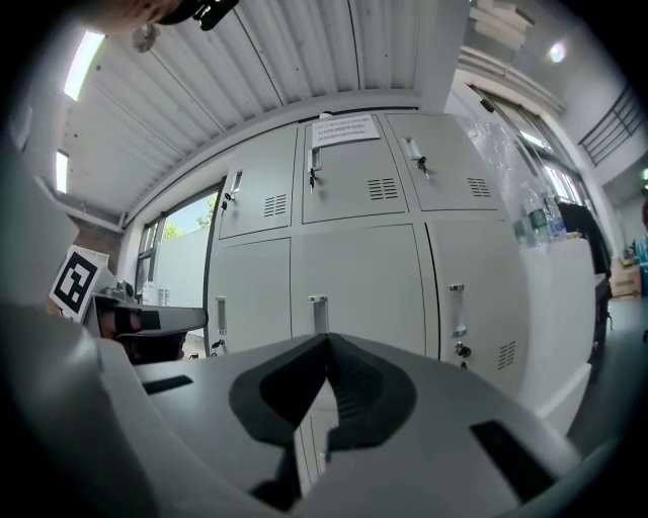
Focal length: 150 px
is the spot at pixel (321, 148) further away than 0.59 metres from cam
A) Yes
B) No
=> B
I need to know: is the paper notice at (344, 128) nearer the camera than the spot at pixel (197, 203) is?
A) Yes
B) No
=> A
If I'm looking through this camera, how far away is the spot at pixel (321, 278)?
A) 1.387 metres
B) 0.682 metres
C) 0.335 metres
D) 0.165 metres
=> C
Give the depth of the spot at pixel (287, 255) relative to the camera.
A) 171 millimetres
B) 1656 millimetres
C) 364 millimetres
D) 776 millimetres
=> C
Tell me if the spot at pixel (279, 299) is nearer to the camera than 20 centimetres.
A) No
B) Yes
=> A
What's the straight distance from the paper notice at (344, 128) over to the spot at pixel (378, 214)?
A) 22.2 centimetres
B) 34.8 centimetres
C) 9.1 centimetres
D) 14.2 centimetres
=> B
